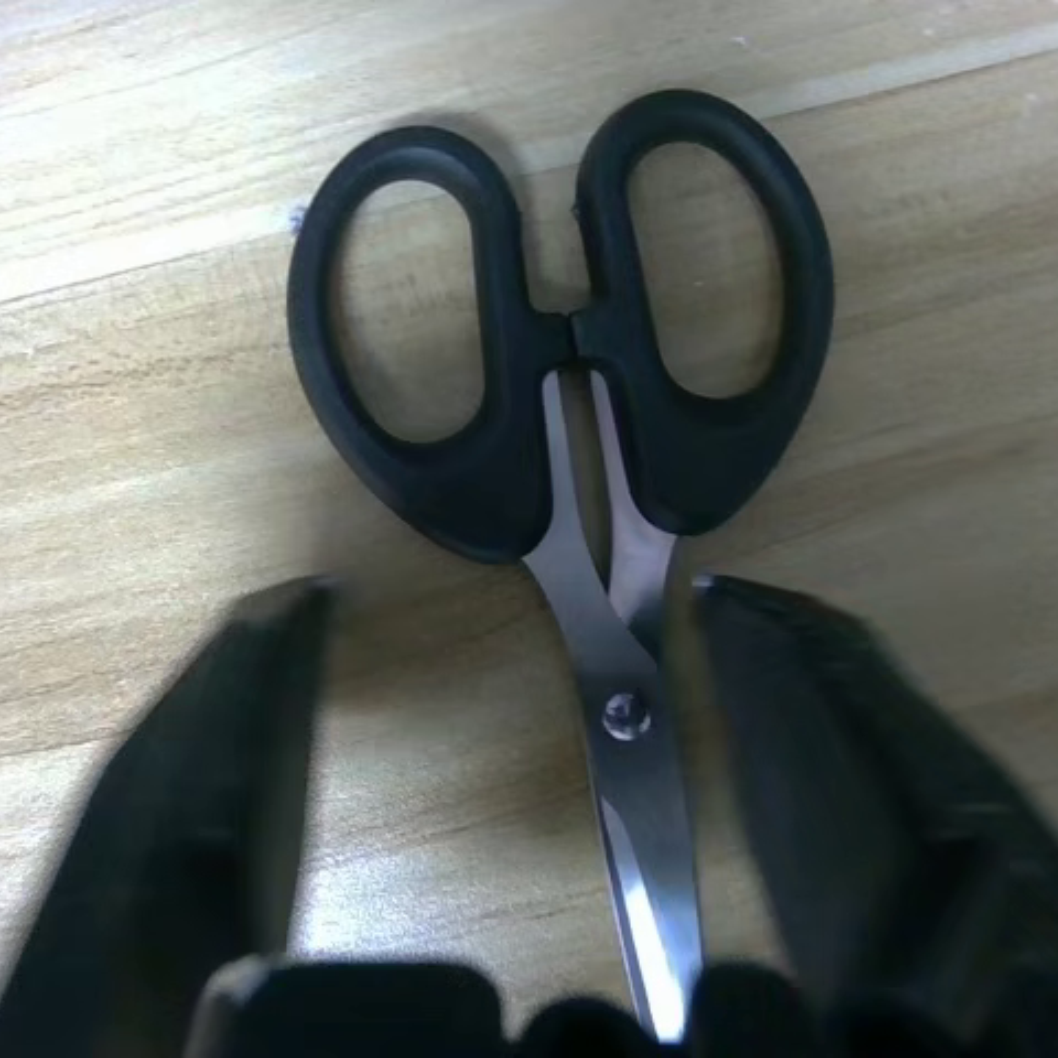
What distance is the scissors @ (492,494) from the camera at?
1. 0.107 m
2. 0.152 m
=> 1. 0.107 m
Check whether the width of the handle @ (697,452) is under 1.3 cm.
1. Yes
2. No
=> 2. No
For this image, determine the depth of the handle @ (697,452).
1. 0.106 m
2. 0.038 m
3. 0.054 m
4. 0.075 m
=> 1. 0.106 m
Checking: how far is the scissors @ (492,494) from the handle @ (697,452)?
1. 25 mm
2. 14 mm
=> 1. 25 mm
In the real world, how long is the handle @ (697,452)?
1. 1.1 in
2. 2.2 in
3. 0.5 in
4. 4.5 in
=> 2. 2.2 in
